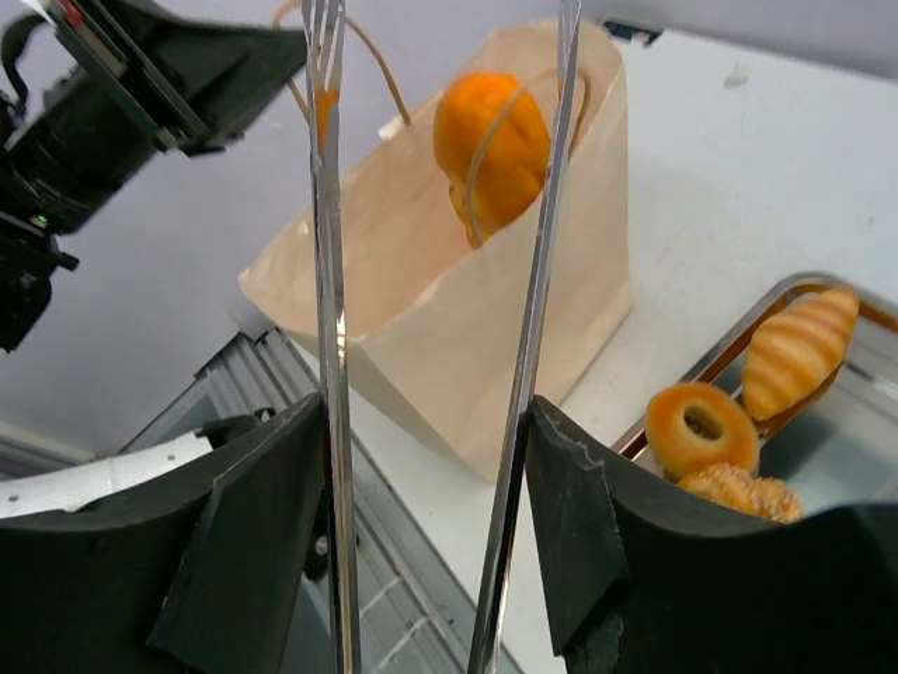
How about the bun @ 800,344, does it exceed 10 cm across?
Nope
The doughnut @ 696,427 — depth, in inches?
Around 18.8 in.
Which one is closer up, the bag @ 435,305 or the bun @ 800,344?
The nearer one is the bag.
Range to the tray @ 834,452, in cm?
About 45.1 cm from the camera.
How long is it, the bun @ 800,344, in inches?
Looks like 4.5 in.
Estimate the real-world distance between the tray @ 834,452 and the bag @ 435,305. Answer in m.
About 0.372 m apart.
